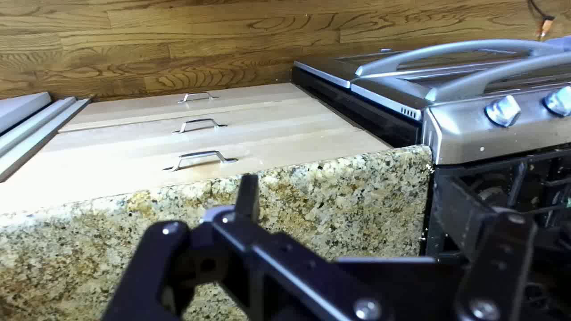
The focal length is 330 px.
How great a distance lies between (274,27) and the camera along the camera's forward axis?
4.043 feet

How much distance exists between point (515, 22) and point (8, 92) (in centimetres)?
205.2

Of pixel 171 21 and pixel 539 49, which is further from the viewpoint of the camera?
pixel 171 21

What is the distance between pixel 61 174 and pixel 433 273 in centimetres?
68.9

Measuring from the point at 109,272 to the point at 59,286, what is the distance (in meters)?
0.066

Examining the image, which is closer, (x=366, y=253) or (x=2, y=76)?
(x=366, y=253)

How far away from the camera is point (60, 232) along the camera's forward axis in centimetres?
44.0

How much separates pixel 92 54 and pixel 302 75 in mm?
733

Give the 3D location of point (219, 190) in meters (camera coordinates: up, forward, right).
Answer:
(-0.043, 0.484, -0.100)

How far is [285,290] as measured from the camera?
0.277ft

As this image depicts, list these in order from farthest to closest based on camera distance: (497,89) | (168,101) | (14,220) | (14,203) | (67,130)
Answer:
(168,101)
(67,130)
(497,89)
(14,203)
(14,220)

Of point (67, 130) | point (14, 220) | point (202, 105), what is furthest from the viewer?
point (202, 105)

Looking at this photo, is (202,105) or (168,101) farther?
(168,101)

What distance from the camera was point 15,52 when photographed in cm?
107.9

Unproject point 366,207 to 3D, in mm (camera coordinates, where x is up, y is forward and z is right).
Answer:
(-79, 563, 136)

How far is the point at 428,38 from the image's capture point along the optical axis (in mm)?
1404

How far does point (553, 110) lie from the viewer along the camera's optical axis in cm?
56.4

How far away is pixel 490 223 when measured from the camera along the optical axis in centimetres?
12.1

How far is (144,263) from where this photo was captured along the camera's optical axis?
92mm

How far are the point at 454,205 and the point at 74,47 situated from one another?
1321mm

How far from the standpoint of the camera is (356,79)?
821 millimetres

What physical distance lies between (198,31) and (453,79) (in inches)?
34.32

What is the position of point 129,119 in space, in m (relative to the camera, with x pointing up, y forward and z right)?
(0.123, 0.953, -0.461)
